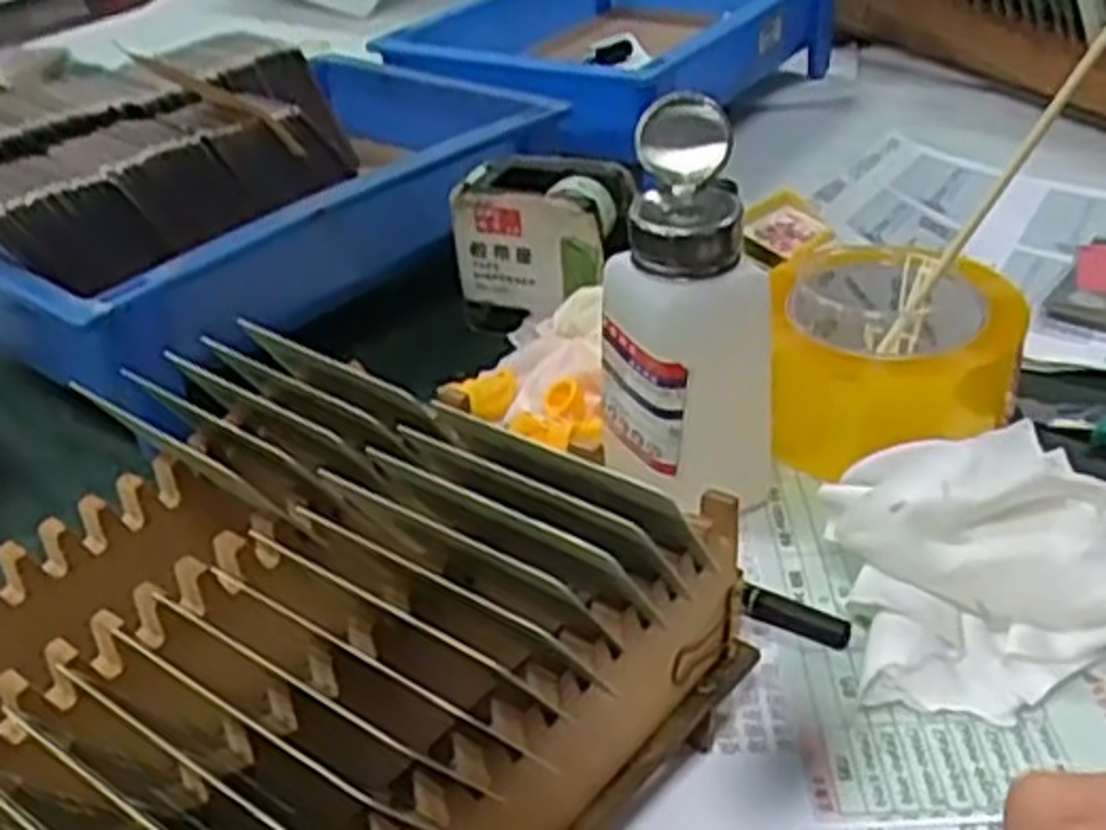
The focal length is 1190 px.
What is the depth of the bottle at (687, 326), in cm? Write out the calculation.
Endpoints: (682, 91), (690, 512)
True size ~ 15.4 cm
Size in pixels = sqrt((690 - 682)**2 + (512 - 91)**2) = 421 px
Distance from the camera = focal length * true size / size in pixels = 1190 * 15.4 / 421 = 43.5 cm
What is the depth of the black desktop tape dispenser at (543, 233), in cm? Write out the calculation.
Endpoints: (449, 194), (635, 194)
True size ~ 9.2 cm
Size in pixels = 635 - 449 = 186 px
Distance from the camera = focal length * true size / size in pixels = 1190 * 9.2 / 186 = 58.9 cm
